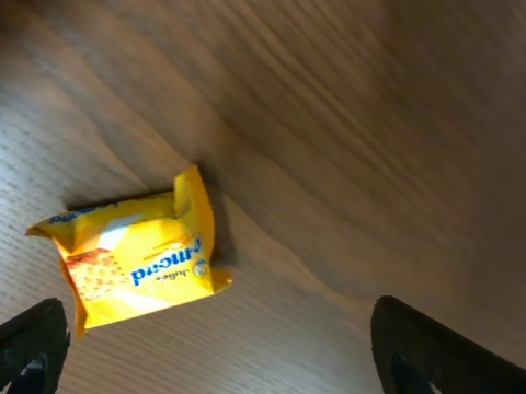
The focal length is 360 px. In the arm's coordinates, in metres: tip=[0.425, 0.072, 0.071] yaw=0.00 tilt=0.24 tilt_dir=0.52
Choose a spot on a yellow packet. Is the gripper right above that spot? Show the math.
Yellow packet: pixel (135, 244)
Where the gripper would land: (186, 240)
Gap right in the picture ≈ -0.021 m
Gap up in the picture ≈ -0.001 m
Picture right, in the arm's axes = (cos(yaw), sin(yaw)) = (cos(0.00), sin(0.00)) = (1.000, 0.000)
Picture up, in the arm's axes = (-sin(yaw), cos(yaw)) = (0.000, 1.000)
Move = gap right · picture right + gap up · picture up = -0.021 · (1.000, 0.000) + (-0.001) · (0.000, 1.000) = (-0.021, -0.001) m
Goal = tip + move = (0.425, 0.072) + (-0.021, -0.001) = (0.404, 0.071) m
Length of the move = √((-0.021)² + (-0.001)²) = 0.021 m
Lined up (within 0.02 m)? 0.021 ≥ 0.02, so no
